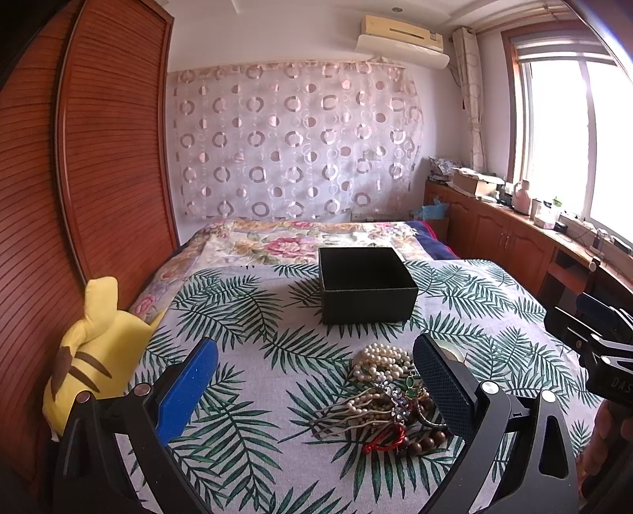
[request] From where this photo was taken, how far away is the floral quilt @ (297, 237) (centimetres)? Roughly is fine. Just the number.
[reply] 136
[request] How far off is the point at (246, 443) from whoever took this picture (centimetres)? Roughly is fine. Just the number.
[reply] 17
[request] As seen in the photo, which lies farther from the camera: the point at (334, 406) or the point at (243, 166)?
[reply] point at (243, 166)
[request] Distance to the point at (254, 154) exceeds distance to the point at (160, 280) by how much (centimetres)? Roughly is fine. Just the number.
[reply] 106
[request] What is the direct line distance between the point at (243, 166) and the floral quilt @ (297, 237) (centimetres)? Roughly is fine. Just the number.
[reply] 105
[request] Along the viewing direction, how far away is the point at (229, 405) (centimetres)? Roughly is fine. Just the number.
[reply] 21
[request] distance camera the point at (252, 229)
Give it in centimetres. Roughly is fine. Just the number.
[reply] 141
